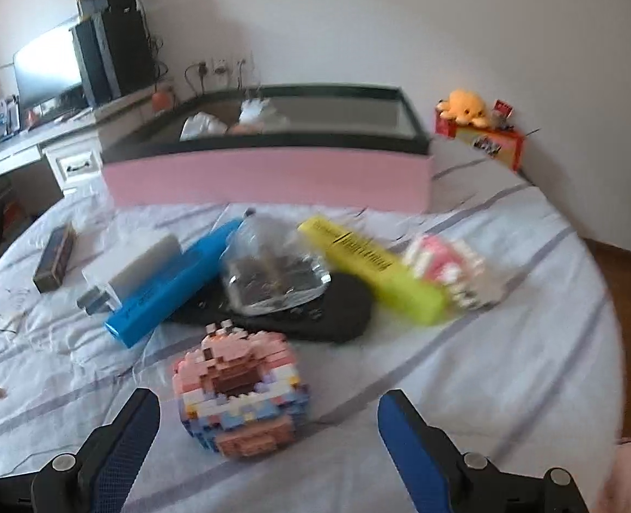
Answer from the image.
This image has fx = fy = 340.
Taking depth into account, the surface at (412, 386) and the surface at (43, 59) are 181.8 centimetres apart.
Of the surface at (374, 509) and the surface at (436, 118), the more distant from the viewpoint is the surface at (436, 118).
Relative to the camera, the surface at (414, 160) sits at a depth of 22.3 centimetres.
